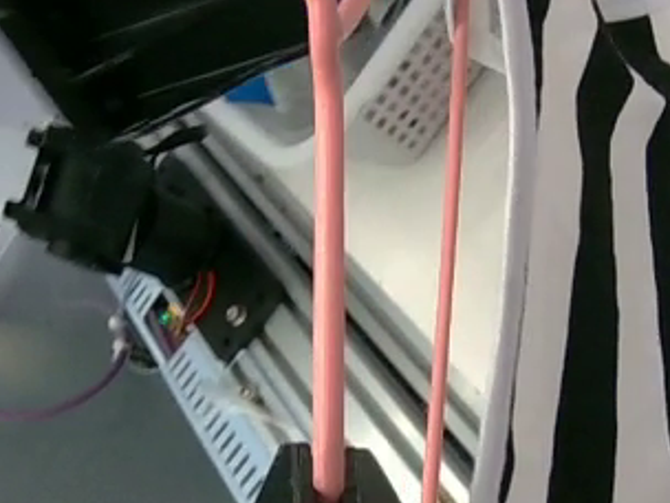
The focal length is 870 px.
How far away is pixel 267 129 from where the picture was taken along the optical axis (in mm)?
492

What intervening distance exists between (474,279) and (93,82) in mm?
295

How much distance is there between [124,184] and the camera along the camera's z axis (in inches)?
22.02

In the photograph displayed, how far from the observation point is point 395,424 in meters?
0.494

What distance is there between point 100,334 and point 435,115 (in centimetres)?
34.6

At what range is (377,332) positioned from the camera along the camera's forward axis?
529mm

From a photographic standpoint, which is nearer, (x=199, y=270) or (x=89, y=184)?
(x=89, y=184)

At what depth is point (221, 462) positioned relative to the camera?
57.6 centimetres

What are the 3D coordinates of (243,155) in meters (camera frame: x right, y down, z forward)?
(-0.069, -0.071, 0.667)

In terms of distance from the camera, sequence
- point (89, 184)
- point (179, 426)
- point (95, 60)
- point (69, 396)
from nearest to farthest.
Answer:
point (95, 60)
point (89, 184)
point (179, 426)
point (69, 396)

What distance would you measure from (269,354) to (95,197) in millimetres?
151

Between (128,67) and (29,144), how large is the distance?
32.4 cm

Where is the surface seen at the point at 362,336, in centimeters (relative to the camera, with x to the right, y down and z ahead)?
(1.7, 5.3, 53.6)

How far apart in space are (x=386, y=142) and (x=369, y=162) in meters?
0.016

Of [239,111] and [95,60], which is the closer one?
[95,60]

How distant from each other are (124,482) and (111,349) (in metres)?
0.115

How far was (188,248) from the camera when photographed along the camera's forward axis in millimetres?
616

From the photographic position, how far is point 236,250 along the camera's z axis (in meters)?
0.626

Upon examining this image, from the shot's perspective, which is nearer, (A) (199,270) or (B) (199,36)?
(B) (199,36)

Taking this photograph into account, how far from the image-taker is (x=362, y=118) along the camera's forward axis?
486 mm

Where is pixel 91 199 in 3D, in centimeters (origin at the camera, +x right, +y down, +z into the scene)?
(-15.2, -3.2, 54.6)

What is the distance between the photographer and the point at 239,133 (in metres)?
0.498

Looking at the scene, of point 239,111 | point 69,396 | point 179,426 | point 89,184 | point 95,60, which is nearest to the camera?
point 95,60
